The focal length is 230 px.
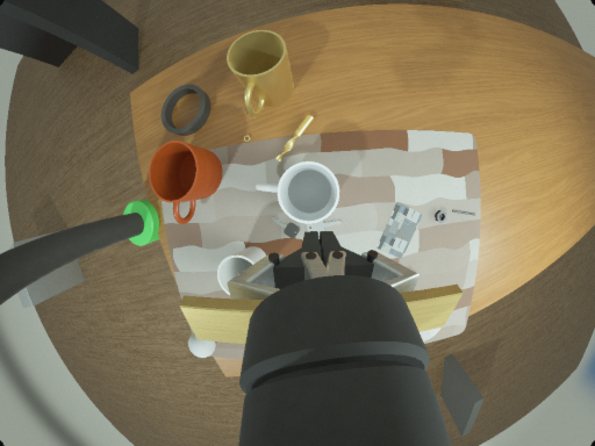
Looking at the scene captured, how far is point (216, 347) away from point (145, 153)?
0.432 m

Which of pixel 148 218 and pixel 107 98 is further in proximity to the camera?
pixel 107 98

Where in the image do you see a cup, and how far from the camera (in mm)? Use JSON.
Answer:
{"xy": [237, 265], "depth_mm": 364}

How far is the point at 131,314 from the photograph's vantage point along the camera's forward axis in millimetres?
1390

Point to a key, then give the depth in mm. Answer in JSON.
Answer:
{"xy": [288, 228], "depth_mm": 370}

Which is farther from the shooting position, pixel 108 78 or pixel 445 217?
pixel 108 78

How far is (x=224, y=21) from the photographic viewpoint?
1.016 metres

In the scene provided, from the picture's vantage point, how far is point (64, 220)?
1.331 meters

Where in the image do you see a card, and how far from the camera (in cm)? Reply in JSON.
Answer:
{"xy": [399, 230], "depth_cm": 36.0}

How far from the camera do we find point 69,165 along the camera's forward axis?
4.088 ft

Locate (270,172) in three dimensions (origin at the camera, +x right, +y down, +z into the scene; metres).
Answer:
(-0.044, -0.082, 0.362)

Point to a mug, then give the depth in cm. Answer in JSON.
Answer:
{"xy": [306, 192], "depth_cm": 35.9}

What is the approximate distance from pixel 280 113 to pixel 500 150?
1.458 feet

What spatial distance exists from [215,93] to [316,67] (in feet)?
0.603

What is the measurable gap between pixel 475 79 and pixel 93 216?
86.89 inches

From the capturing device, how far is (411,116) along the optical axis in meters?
0.331

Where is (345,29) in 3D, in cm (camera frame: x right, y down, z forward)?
(8.9, -35.9, 31.1)

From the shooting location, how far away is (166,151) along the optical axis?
11.74 inches

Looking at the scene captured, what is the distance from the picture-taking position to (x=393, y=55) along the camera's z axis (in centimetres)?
31.3

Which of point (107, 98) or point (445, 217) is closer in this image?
point (445, 217)

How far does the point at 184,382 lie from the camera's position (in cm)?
146.7
